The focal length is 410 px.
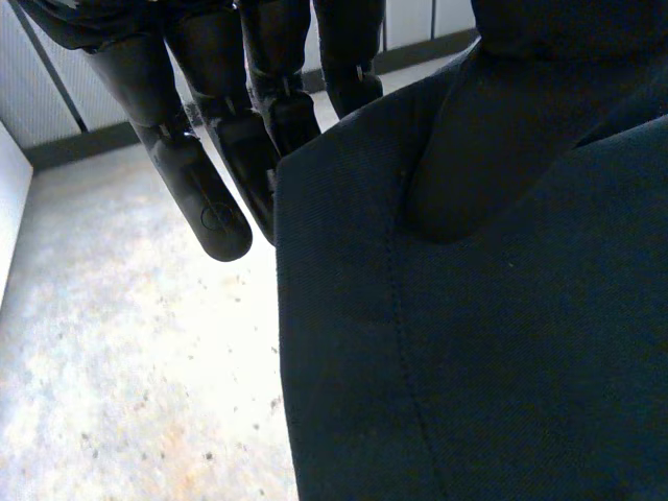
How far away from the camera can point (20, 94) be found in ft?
3.443

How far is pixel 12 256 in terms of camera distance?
878 millimetres

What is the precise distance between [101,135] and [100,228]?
40.7cm

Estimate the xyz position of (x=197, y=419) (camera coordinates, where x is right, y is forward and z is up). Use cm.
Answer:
(-18.9, 56.0, -22.7)

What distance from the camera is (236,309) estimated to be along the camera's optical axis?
70.1 cm

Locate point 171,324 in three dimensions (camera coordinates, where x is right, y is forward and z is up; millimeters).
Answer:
(-276, 690, -118)

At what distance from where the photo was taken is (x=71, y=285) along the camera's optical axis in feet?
2.586

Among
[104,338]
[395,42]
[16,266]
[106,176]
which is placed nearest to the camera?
[104,338]

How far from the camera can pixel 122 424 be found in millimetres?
564

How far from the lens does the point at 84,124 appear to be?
3.770 feet

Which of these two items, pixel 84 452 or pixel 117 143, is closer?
pixel 84 452

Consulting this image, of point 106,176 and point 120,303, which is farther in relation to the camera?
point 106,176

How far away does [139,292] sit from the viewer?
754mm

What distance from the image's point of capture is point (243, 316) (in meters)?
0.686

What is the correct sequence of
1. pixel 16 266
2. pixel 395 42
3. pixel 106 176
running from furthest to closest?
pixel 395 42
pixel 106 176
pixel 16 266

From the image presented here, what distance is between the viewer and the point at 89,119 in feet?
3.762

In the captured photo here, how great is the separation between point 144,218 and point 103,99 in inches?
17.87

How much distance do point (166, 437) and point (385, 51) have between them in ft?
4.544

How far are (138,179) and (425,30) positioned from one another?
1104 millimetres

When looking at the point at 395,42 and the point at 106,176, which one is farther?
the point at 395,42

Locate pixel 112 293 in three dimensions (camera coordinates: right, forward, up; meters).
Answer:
(-0.415, 0.759, -0.074)

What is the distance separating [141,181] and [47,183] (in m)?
0.283

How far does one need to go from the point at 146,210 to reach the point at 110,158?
0.351m
